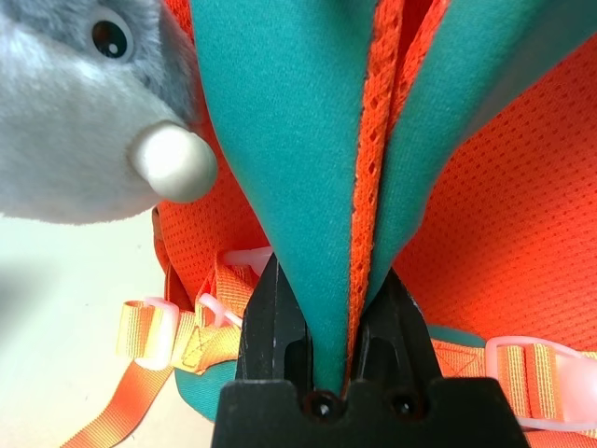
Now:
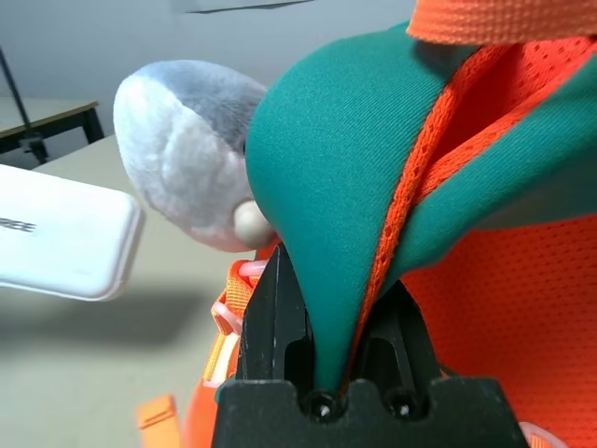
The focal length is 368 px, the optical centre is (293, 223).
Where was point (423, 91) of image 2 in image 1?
moved
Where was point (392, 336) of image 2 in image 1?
on the gripper
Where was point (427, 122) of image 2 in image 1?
moved
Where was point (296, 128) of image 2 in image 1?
moved
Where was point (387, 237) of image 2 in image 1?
moved
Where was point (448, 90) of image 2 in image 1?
moved
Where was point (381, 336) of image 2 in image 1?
on the gripper
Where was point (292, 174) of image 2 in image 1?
moved
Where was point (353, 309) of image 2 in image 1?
moved
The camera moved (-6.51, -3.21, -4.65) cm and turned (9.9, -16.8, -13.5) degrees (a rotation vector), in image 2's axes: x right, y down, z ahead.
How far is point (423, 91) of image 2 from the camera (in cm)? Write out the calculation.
Match in image 1: it moved, so can't triangulate
Depth ≈ 7.0 cm
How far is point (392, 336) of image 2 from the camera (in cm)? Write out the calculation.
Match in image 1: it moves with the camera, so can't triangulate
Depth ≈ 7.9 cm
